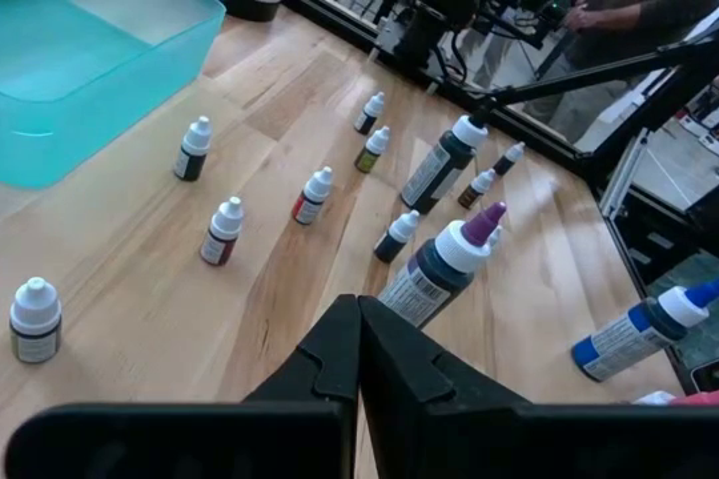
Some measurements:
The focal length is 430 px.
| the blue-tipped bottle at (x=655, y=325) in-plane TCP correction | Right: 9 inches and down: 4 inches. |
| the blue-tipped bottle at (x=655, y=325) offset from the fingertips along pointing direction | 7 inches. |
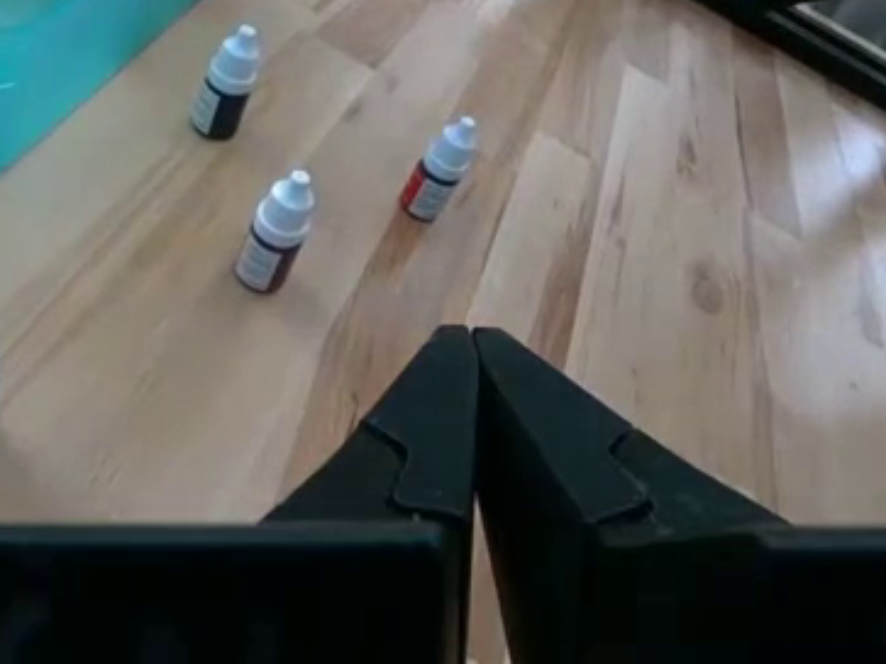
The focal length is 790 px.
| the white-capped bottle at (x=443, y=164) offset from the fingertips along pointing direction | 9 inches. |
